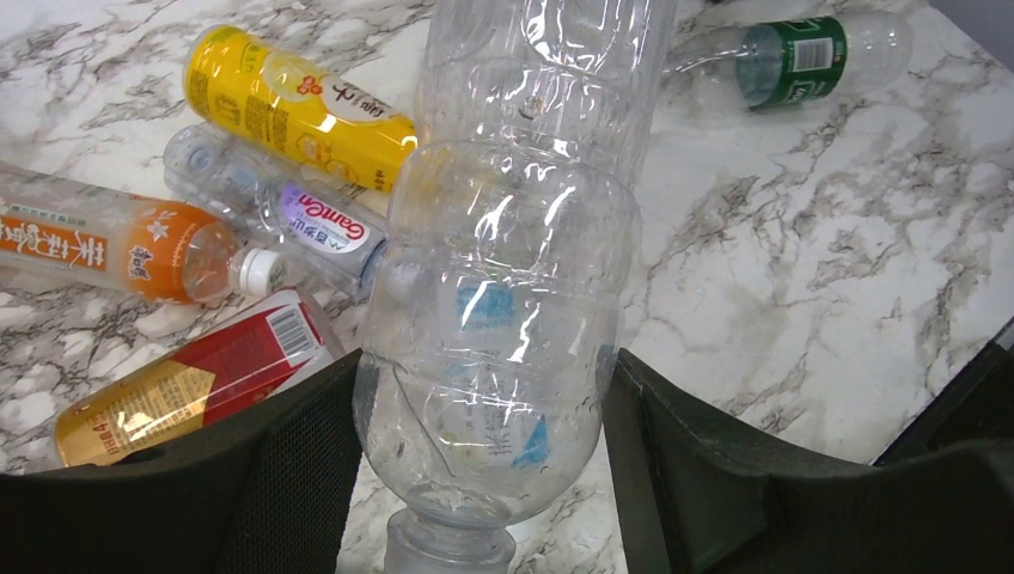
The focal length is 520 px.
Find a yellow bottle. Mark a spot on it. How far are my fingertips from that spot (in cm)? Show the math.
Where the fingertips would meet: at (486, 358), depth: about 14.9 cm
Yellow bottle: at (262, 92), depth: about 33.3 cm
Forward = object depth - fingertip depth = 33.3 - 14.9 = 18.4 cm
Right of the fingertips: about -15.4 cm
Down from the fingertips: about -14.8 cm
Total distance = sqrt(forward^2 + right^2 + down^2) = sqrt(18.4^2 + (-15.4)^2 + (-14.8)^2) = 28.2 cm
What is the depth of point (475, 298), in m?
0.10
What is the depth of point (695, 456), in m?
0.08
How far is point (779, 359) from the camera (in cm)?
37.4
